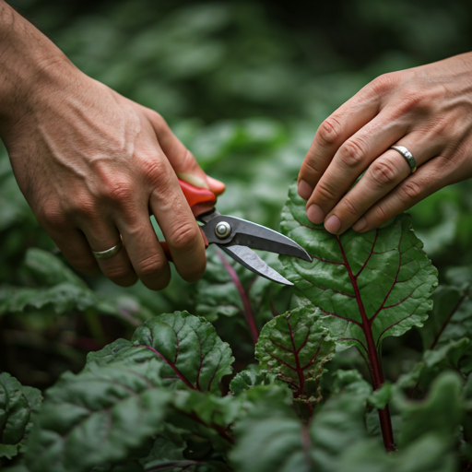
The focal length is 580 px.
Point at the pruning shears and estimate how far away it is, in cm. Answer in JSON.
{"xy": [238, 234], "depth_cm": 39.3}
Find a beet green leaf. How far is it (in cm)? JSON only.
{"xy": [360, 277], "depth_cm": 36.8}
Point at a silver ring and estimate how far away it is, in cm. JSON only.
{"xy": [108, 252], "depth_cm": 39.2}
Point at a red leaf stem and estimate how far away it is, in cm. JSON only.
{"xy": [371, 358], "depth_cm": 36.8}
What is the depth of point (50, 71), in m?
0.38
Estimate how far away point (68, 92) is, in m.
0.38
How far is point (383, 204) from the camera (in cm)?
35.9
